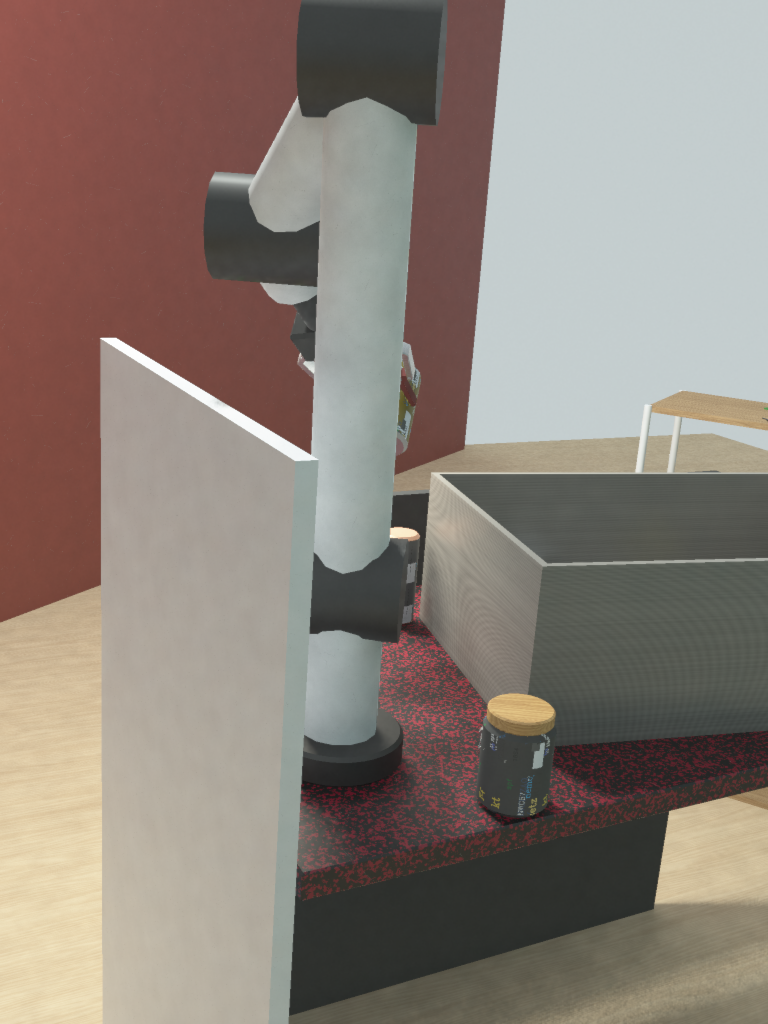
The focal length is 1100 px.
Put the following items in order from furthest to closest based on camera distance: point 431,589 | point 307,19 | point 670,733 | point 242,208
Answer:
1. point 431,589
2. point 670,733
3. point 242,208
4. point 307,19

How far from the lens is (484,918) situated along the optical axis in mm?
2120

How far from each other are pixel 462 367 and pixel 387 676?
493.0cm

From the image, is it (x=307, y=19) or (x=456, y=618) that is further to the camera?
(x=456, y=618)

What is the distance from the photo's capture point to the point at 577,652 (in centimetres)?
124.1

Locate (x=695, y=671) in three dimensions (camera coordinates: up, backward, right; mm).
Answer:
(-186, -1292, 364)

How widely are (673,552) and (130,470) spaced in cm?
84.2

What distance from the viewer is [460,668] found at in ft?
4.773

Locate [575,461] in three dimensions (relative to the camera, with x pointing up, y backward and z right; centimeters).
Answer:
(29.1, -635.9, 110.2)

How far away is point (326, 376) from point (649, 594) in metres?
0.462

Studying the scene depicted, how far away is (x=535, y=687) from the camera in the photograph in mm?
1239

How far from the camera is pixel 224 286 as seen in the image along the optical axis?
4222 millimetres

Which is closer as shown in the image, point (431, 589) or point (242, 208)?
point (242, 208)

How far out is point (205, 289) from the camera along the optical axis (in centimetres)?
412.7

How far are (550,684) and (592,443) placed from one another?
18.931ft

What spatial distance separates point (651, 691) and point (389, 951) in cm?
100.6

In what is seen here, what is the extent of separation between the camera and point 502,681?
51.68 inches

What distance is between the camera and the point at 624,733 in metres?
1.290

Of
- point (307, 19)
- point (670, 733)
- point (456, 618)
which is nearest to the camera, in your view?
point (307, 19)

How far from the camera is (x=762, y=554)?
1745 mm

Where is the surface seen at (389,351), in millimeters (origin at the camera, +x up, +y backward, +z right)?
(150, -1035, 5)

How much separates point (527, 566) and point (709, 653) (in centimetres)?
24.8
